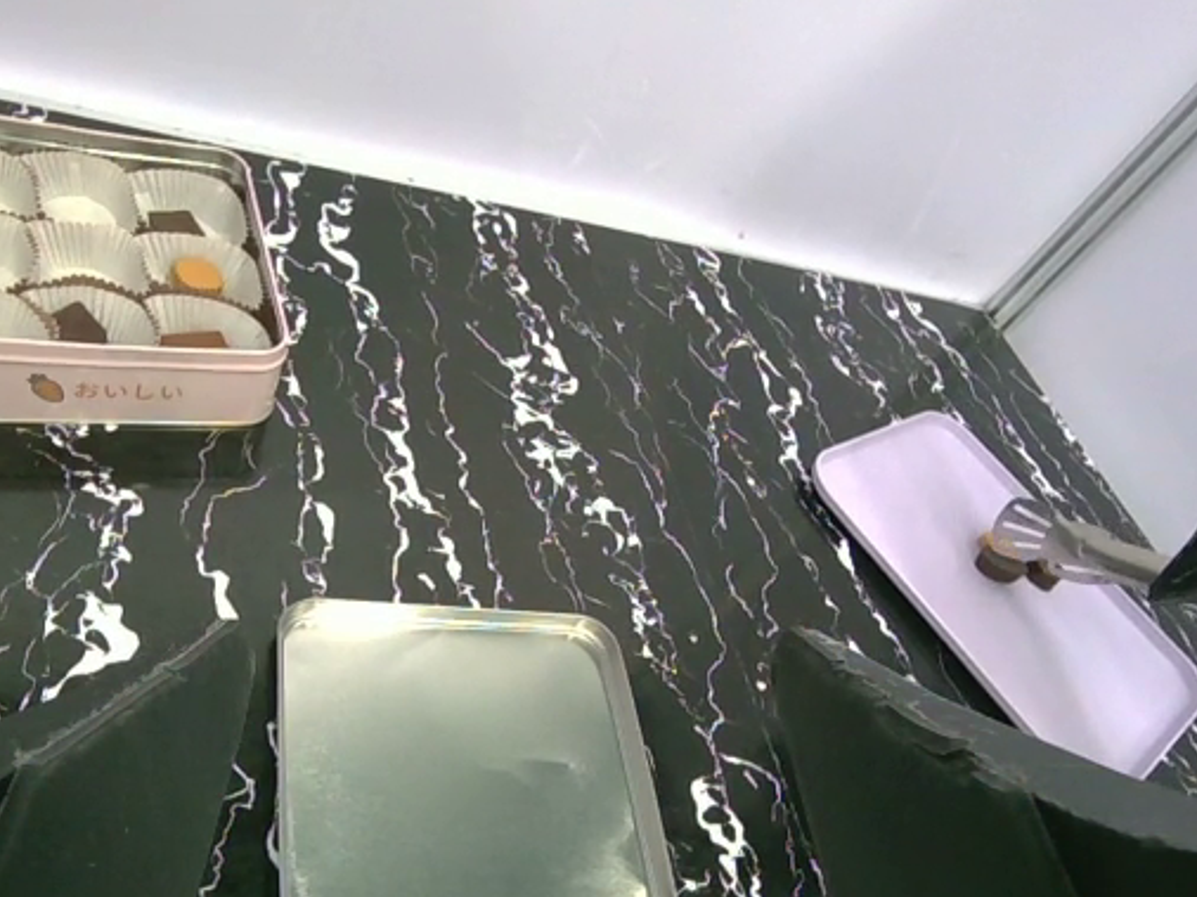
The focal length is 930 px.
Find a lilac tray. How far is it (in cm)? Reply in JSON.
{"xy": [1079, 668], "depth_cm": 67.3}
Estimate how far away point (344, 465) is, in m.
0.533
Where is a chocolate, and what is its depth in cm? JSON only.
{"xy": [76, 325], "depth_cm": 48.3}
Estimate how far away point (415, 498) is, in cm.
53.8
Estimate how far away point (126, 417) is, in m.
0.490
